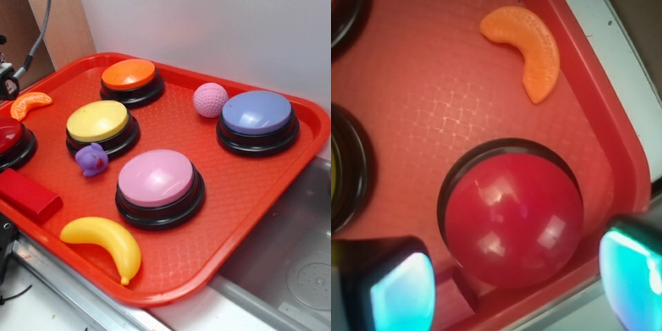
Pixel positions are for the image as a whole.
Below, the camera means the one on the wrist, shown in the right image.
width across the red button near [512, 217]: 7.0cm.
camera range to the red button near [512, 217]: 10.8cm.
